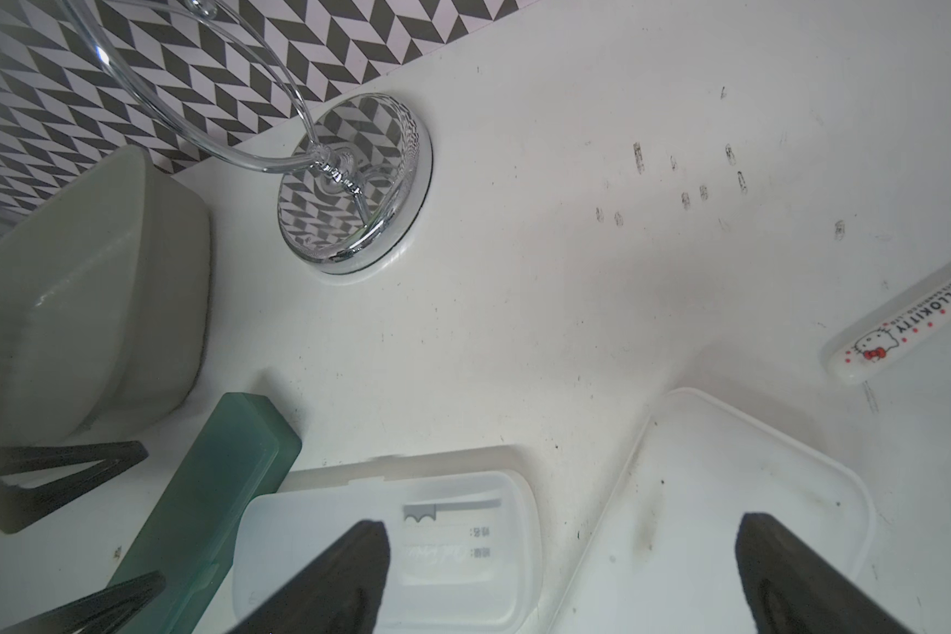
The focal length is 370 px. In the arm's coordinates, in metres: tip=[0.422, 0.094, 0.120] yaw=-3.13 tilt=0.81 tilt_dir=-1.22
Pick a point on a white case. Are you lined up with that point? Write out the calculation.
White case: at (725, 489)
Spot straight below the gripper: (605, 479)
Gap right in the image ≈ 0.053 m
Gap up in the image ≈ 0.001 m
Image right, in the arm's axes = (cos(yaw), sin(yaw)) = (cos(-3.13), sin(-3.13)) = (-1.000, -0.012)
Image up, in the arm's axes = (-sin(yaw), cos(yaw)) = (0.012, -1.000)
Move = gap right · image right + gap up · image up = 0.053 · (-1.000, -0.012) + 0.001 · (0.012, -1.000) = (-0.053, -0.002) m
Goal = tip + move = (0.422, 0.094) + (-0.053, -0.002) = (0.369, 0.092) m
Length of the move = √((-0.053)² + (-0.002)²) = 0.053 m
Lined up (within 0.02 m)? 0.053 ≥ 0.02, so no
